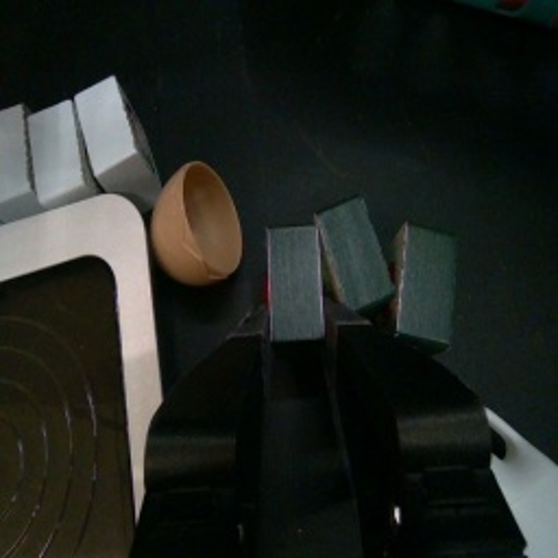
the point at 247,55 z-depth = 17.6 centimeters
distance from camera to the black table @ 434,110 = 16.7 centimeters
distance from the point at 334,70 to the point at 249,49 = 4.5 centimeters
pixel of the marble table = No marble table in view
